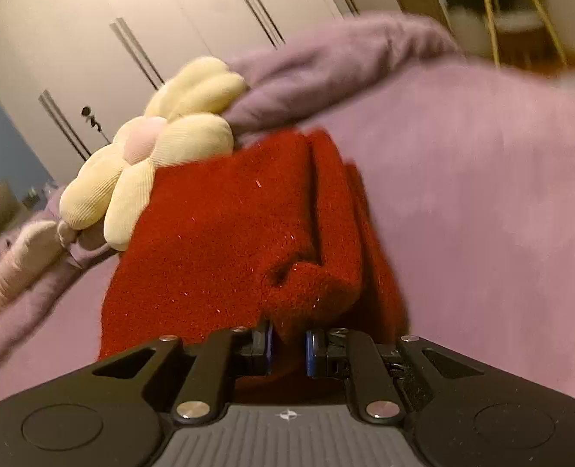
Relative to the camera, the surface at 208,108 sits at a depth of 0.606 metres.
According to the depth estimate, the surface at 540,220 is 0.173 metres from the camera.
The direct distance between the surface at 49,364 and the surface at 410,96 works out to 0.763 metres.
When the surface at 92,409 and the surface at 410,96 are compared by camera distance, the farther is the surface at 410,96.
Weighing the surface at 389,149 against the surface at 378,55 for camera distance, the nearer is the surface at 389,149.
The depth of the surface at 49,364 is 0.436 metres.
